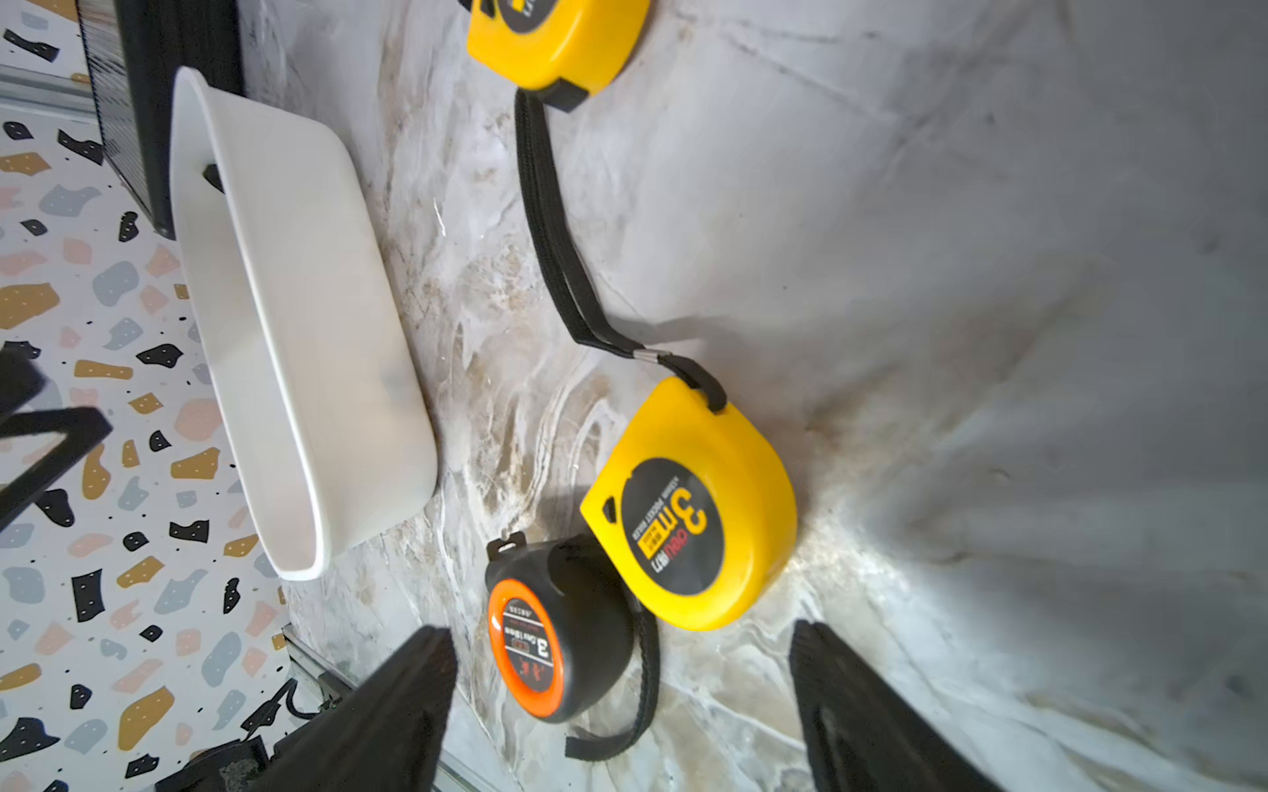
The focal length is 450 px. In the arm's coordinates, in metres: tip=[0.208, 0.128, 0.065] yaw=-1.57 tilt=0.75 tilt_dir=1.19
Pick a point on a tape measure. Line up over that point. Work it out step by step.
Tape measure: at (557, 45)
Spot straight below the gripper: (694, 587)
Error right in the image ~ -0.045 m
Error up in the image ~ 0.127 m
Image right, in the arm's axes = (cos(yaw), sin(yaw)) = (cos(-1.57), sin(-1.57)) = (0.001, -1.000)
Image up, in the arm's axes = (-sin(yaw), cos(yaw)) = (1.000, 0.001)
Move = error right * image right + error up * image up = -0.045 * (0.001, -1.000) + 0.127 * (1.000, 0.001) = (0.127, 0.045) m
Goal = tip + move = (0.208, 0.128) + (0.127, 0.045) = (0.335, 0.173) m
Distance to move = sqrt(0.127**2 + 0.045**2) = 0.135 m
Lined up before the move (within 0.02 m)? 0.135 >= 0.02, so no
